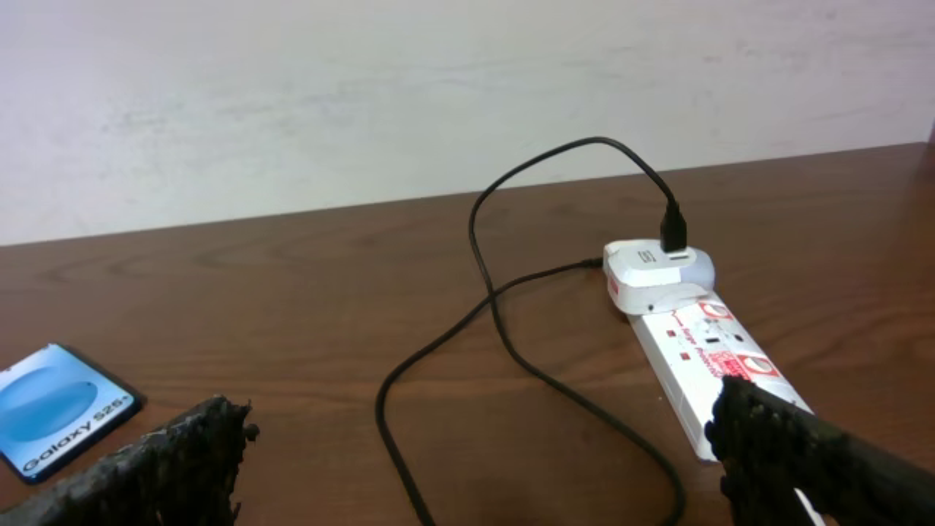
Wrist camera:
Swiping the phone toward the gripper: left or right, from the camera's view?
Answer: Right
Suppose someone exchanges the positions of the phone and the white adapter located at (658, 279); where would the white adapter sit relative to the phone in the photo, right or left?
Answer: Left
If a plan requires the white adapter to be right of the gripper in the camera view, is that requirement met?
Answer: Yes
